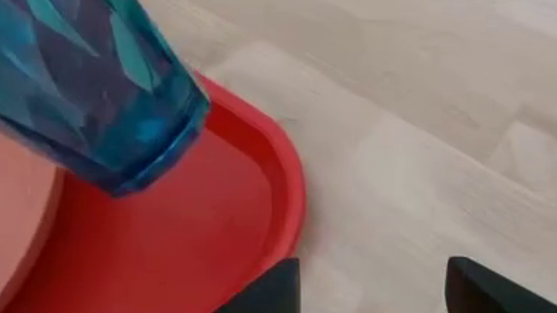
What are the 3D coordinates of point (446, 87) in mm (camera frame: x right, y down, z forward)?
(96, -39, 268)

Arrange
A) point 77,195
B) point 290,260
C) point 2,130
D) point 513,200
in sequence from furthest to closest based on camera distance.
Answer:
point 77,195 → point 513,200 → point 2,130 → point 290,260

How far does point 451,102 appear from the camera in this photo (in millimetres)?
263

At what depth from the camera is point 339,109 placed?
278mm

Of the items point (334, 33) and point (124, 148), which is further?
point (334, 33)

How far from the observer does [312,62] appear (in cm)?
29.7

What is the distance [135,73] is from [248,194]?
115 mm

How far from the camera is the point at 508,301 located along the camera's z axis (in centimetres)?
7.5

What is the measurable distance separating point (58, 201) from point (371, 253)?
0.172 m

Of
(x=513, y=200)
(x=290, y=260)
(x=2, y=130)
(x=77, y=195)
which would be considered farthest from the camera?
(x=77, y=195)

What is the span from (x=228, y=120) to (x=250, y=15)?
0.087 metres

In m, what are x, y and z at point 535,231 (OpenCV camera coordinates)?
(0.126, 0.036, 0.220)

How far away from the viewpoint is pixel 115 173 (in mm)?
176

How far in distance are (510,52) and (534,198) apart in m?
0.091

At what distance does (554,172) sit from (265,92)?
0.168 m

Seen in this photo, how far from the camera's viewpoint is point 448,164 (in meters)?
0.247

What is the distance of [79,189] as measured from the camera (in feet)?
0.959

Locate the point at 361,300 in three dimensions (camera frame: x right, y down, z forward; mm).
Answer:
(40, 70, 225)

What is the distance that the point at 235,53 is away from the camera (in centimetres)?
31.4

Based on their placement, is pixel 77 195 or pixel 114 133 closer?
pixel 114 133

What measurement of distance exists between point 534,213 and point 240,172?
157 millimetres

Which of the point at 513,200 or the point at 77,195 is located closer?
the point at 513,200

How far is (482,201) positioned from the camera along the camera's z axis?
0.233 meters
